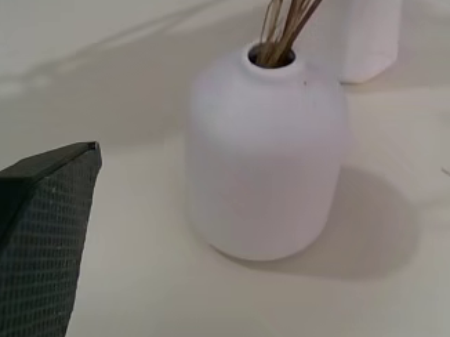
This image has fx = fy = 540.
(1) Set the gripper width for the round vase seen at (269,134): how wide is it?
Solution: 6.7 cm
